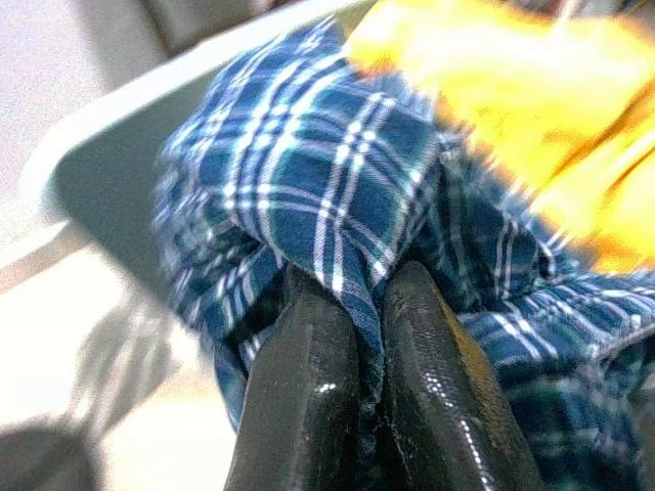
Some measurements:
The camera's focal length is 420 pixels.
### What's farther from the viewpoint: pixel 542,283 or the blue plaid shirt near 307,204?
Pixel 542,283

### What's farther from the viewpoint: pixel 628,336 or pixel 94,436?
Pixel 94,436

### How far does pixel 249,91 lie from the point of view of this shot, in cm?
10.7 centimetres

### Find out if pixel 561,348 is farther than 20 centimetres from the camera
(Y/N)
N

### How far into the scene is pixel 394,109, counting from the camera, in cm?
9.0 centimetres

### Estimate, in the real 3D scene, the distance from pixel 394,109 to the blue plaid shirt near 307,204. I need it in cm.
3.1 centimetres

